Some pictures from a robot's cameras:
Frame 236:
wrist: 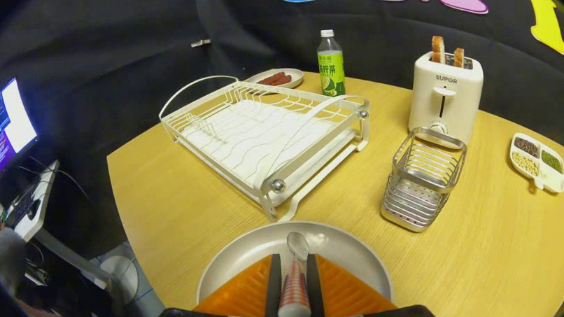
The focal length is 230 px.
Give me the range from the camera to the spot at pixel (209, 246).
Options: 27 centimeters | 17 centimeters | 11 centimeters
27 centimeters
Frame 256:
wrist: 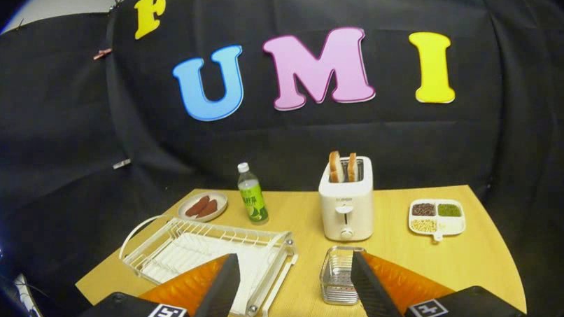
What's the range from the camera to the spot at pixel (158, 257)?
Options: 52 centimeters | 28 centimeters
52 centimeters
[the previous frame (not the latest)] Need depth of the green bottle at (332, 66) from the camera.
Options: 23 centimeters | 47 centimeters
47 centimeters
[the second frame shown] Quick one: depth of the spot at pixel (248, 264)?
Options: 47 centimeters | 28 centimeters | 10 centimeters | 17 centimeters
47 centimeters
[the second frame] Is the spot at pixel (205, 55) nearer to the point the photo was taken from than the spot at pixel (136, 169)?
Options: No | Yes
Yes
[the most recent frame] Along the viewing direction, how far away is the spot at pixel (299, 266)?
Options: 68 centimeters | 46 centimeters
46 centimeters
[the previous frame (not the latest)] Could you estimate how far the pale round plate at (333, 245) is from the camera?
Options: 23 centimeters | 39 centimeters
23 centimeters
